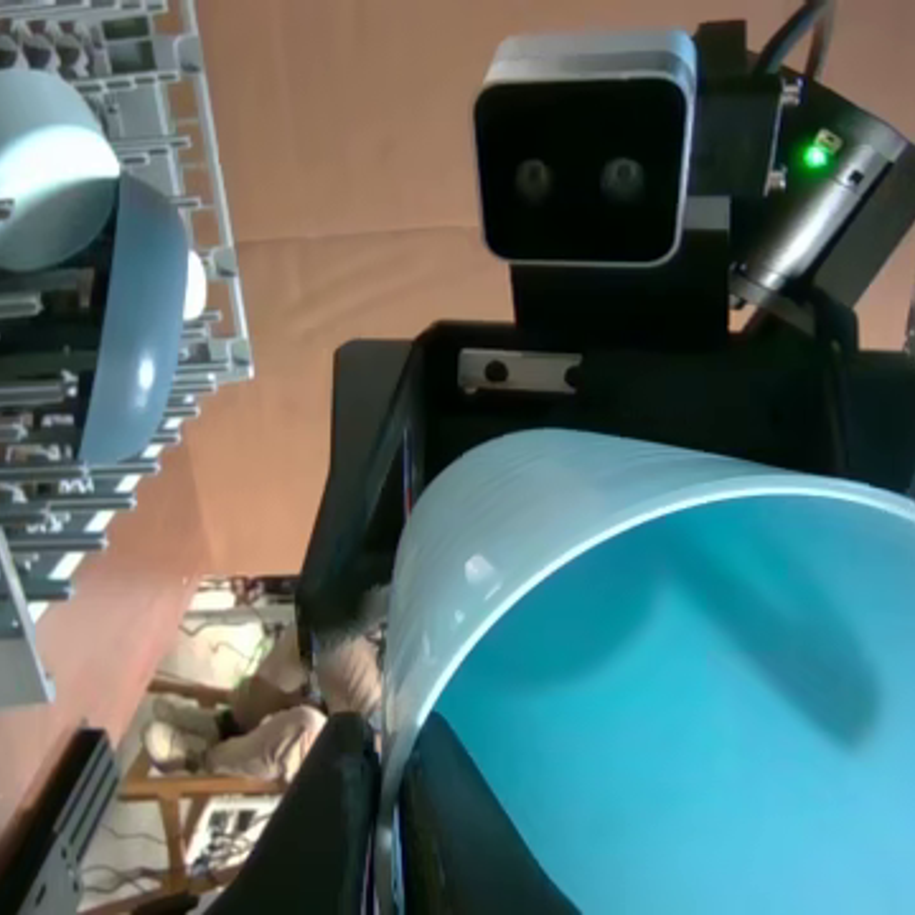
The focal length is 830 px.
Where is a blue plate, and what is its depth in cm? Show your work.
Pixel: (141, 316)
Endpoints: (119, 461), (162, 195)
Size in the image = √((162 - 119)² + (461 - 195)²) = 269 px
Actual size ≈ 17.0 cm
Depth = focal length · actual size / size in the image = 830 · 17.0 / 269 = 52.5 cm
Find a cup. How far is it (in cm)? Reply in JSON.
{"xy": [763, 687], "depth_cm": 12.8}
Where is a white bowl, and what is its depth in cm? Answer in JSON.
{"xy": [13, 163], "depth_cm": 44.6}
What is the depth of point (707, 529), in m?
0.13
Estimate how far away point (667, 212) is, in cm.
16.9
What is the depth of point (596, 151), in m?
0.16
